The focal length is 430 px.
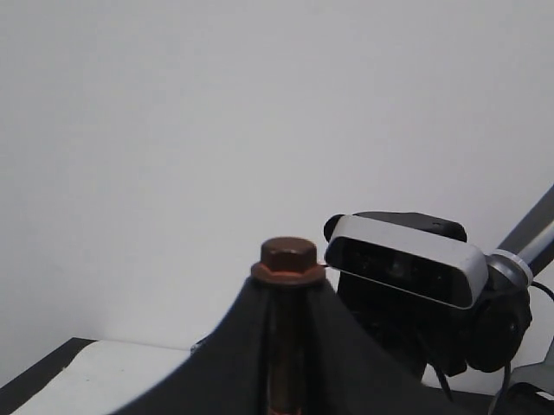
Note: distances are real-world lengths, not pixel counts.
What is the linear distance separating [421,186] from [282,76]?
0.902 ft

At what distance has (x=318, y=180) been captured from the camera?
689mm

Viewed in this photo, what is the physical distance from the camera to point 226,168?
717 millimetres

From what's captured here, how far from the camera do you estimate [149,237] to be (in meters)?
0.770

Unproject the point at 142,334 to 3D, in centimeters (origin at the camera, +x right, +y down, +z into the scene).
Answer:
(-25.4, 27.3, 80.9)

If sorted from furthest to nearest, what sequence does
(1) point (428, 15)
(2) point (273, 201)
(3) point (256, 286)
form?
(2) point (273, 201) → (1) point (428, 15) → (3) point (256, 286)

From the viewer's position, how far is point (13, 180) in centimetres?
78.6

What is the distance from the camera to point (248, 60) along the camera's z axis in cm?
66.8

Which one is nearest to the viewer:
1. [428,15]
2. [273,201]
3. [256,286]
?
[256,286]

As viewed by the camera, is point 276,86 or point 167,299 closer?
point 276,86

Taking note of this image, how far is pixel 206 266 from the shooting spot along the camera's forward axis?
766mm

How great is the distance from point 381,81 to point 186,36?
1.022 ft

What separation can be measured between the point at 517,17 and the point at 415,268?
54.3 cm

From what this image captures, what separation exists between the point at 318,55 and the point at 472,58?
21.9 cm

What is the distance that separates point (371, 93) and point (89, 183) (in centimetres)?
50.9

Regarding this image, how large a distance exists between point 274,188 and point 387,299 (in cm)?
46.6

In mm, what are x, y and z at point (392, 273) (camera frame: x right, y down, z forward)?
(57, 42, 215)

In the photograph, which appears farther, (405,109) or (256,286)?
(405,109)

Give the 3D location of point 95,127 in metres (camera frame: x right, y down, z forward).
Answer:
(-0.313, -0.106, 0.739)

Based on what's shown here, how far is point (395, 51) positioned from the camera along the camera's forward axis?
0.624 metres

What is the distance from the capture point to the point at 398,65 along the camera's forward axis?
627 mm

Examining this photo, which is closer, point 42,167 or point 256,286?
point 256,286

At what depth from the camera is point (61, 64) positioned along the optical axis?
0.722 m
